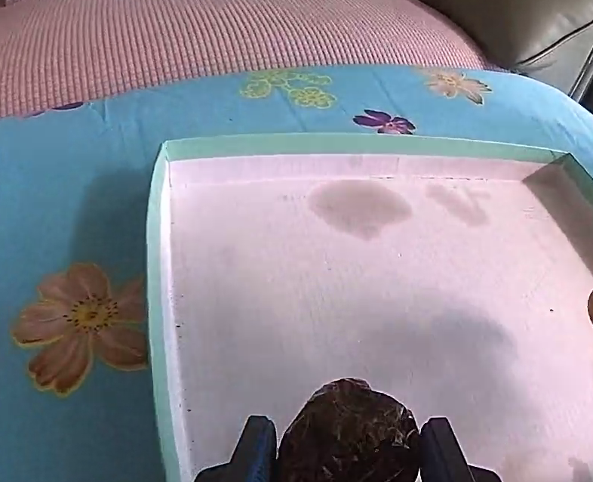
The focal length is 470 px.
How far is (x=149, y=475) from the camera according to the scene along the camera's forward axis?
5.97 inches

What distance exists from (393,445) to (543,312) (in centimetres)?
16.8

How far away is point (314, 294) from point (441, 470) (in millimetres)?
134

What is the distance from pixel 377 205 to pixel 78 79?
293 millimetres

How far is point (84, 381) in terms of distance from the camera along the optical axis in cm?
17.7

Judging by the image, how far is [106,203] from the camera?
0.251 metres

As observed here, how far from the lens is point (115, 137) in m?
0.294

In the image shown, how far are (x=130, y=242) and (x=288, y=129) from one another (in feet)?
0.464

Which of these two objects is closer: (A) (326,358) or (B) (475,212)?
(A) (326,358)

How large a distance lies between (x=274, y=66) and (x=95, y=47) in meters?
0.179

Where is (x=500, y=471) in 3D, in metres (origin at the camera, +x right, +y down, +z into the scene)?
(0.085, 0.095, 0.163)

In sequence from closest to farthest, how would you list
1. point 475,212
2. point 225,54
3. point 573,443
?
point 573,443, point 475,212, point 225,54

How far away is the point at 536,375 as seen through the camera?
0.652 ft

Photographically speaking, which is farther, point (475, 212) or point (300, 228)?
point (475, 212)

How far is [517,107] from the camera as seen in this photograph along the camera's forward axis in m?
0.414

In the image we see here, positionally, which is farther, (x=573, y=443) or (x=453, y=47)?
(x=453, y=47)

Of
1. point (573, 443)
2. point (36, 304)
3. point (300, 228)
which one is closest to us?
point (573, 443)

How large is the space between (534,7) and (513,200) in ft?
1.309

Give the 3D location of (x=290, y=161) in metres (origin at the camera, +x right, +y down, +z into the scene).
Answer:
(-0.004, -0.047, 0.268)

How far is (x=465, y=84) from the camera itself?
1.400 ft

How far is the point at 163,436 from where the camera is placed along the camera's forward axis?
0.135 m

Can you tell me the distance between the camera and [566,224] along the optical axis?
29.0cm

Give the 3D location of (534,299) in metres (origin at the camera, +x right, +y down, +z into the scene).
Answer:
(0.133, 0.030, 0.234)
